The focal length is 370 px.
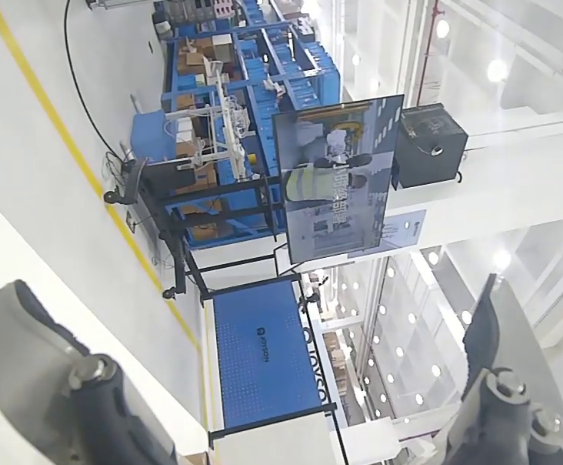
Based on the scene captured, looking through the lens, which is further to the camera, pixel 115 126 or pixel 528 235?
pixel 528 235

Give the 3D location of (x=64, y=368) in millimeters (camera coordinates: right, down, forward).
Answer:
(-50, 31, 84)

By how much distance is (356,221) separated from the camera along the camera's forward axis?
299.6cm

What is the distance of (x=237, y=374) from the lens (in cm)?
344.4

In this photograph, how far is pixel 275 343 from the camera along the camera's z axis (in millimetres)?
3616

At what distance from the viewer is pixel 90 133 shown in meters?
2.257

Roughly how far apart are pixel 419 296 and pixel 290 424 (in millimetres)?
3612

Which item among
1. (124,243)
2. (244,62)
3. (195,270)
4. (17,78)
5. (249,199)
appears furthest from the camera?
(244,62)

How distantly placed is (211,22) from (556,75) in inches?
166.81

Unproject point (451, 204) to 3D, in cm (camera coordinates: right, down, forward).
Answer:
(172.5, -29.1, 366.0)

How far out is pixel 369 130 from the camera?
2.517 m

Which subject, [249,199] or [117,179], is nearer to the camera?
[117,179]

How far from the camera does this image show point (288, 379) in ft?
10.988

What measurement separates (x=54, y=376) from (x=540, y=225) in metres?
5.521

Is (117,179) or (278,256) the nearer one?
(117,179)

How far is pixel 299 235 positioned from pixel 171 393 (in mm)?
1483

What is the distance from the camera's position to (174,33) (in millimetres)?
4994

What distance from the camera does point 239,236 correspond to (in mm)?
3551

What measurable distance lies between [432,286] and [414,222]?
2305 mm

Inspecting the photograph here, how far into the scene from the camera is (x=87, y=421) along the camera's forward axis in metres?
0.074

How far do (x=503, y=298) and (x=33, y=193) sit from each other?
1.801 metres

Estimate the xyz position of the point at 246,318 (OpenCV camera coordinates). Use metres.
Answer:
(-0.369, 0.903, 3.864)

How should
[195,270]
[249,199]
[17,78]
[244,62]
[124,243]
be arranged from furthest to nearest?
[244,62] > [195,270] > [249,199] > [124,243] > [17,78]
